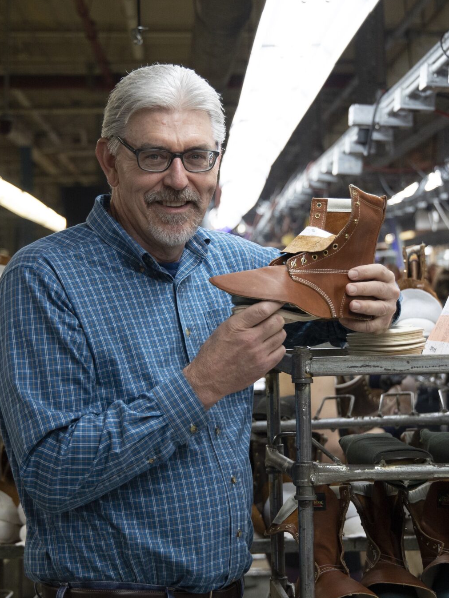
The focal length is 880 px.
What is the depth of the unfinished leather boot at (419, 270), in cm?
333.2
